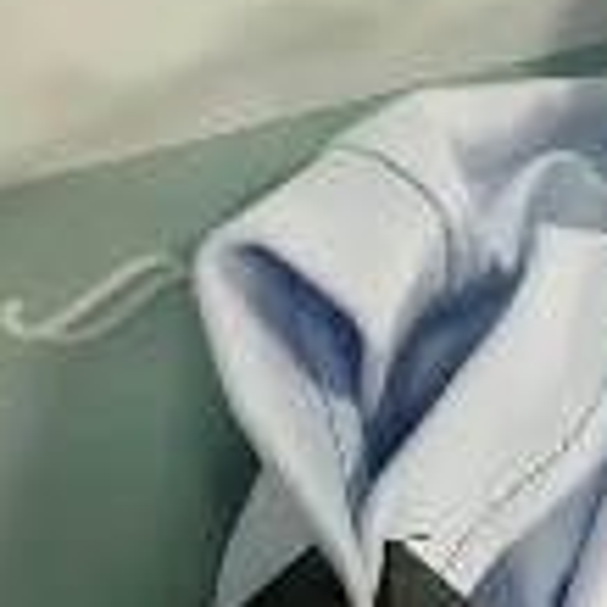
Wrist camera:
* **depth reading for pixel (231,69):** 7.1 in
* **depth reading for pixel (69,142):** 6.5 in
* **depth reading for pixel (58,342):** 6.7 in
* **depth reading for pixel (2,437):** 6.6 in
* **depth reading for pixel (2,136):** 6.3 in
